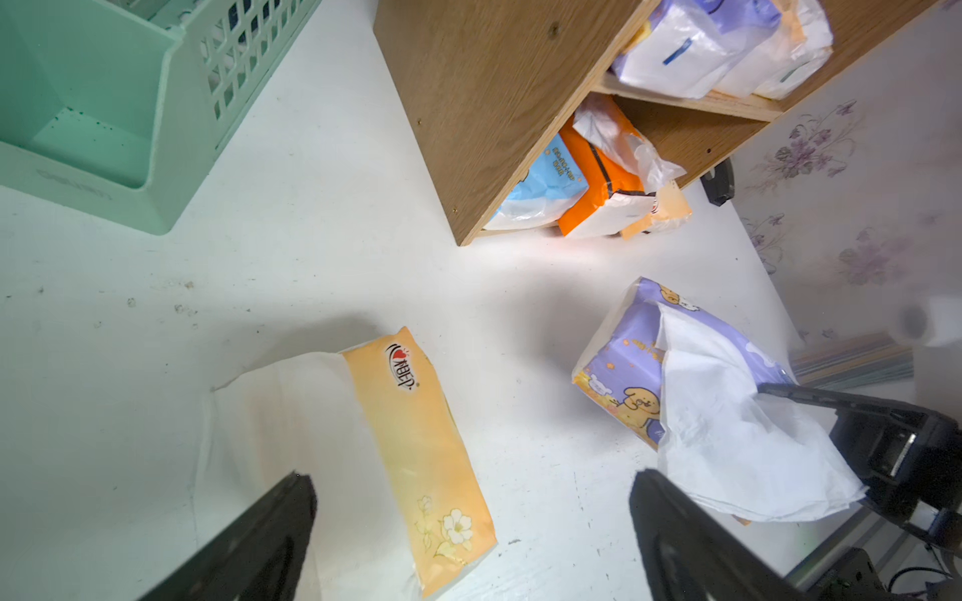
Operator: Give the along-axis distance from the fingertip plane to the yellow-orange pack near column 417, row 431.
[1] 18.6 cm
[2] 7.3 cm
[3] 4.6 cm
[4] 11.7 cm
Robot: [2]
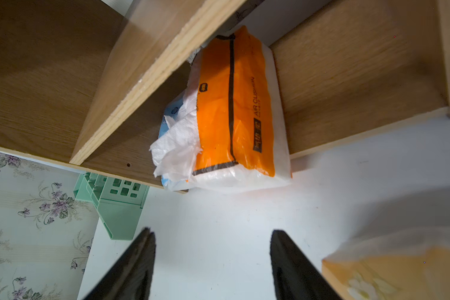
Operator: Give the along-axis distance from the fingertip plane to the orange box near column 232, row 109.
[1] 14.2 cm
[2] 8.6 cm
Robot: [2]
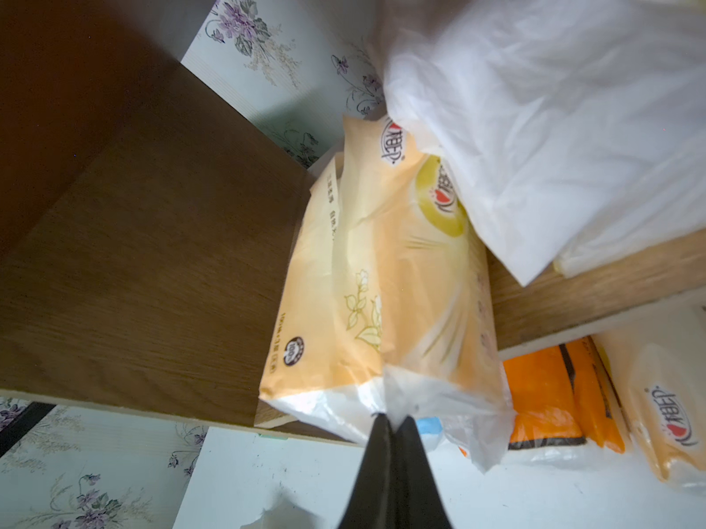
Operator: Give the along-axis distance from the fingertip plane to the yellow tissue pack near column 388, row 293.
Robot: 1.8 cm
